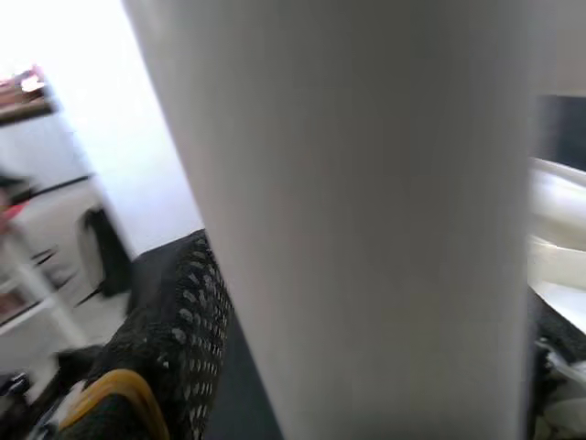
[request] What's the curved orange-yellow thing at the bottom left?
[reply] A curved strip or band, exact use unclear
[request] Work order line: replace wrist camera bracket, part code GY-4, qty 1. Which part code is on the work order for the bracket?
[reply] The part code is GY-4.
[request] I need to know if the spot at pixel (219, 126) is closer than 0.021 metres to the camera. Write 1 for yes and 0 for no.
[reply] 0
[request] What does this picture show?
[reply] A blurry close-up of a pale grey object blocking most of the view, with black speckled material at lower left and a cluttered room behind.
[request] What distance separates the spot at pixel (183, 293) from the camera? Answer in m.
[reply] 0.067 metres
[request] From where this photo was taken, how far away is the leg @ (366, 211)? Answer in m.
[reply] 0.051 metres
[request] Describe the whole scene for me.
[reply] A large, blurry pale grey surface fills the middle of the frame, very close to the camera. On the lower left there's black material with light speckles and a curved orange-yellow strip, with a cluttered, out-of-focus background behind it. The right edge shows some white and dark shapes that are too blurred to identify.
